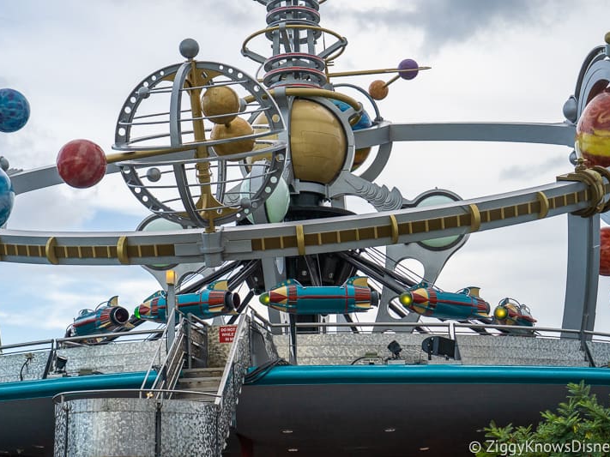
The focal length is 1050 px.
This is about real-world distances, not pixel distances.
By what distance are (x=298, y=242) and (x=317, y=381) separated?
4475 mm

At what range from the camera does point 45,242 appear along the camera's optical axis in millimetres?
23351

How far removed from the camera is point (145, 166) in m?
20.5

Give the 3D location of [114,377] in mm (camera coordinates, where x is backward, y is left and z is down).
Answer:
(-19536, 3535, 2771)

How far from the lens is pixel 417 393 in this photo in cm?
1961

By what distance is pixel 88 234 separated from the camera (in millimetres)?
23271

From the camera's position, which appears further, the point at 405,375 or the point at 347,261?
the point at 347,261

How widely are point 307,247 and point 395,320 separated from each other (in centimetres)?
864

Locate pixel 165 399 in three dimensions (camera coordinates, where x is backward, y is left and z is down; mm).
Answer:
(-16190, 2151, 2626)

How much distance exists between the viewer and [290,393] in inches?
755

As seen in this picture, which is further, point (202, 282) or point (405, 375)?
point (202, 282)

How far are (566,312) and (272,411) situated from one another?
9.75 m

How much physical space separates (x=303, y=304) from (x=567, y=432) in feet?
29.8

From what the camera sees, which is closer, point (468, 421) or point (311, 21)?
point (468, 421)

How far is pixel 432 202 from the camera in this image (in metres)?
31.0

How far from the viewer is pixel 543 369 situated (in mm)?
19932

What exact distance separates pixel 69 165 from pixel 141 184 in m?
2.66

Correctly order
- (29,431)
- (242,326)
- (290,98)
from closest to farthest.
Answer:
(242,326) < (29,431) < (290,98)

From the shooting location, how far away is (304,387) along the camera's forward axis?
62.7 feet

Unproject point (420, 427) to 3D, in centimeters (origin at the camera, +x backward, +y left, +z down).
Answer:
(-2109, -232, 399)

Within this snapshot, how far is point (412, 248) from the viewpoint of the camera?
31.4 meters

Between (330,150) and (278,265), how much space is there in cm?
353

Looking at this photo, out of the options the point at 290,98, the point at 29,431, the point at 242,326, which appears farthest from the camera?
the point at 290,98
